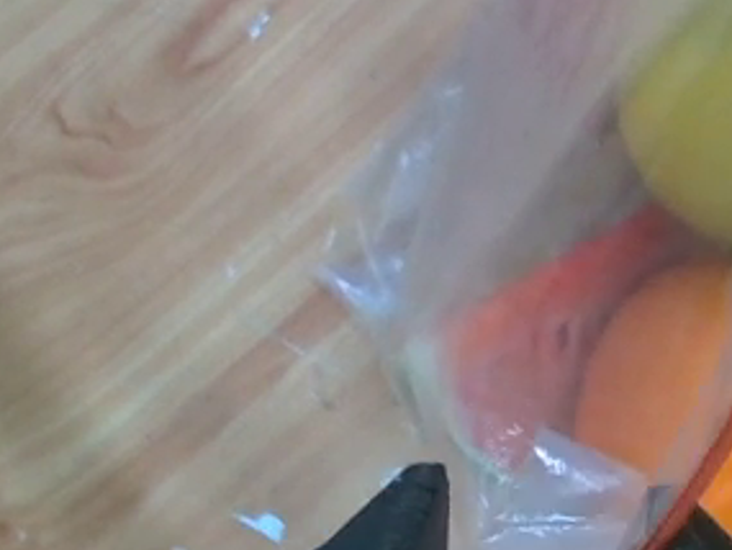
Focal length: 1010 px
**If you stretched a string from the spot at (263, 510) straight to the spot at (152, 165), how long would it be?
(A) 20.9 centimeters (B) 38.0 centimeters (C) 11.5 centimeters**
(C) 11.5 centimeters

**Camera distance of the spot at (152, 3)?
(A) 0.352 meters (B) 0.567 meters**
(A) 0.352 meters

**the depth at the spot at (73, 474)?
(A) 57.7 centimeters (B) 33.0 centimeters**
(B) 33.0 centimeters

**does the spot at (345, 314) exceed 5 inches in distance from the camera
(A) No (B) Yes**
(B) Yes

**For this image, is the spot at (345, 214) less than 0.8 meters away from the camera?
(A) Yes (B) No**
(A) Yes

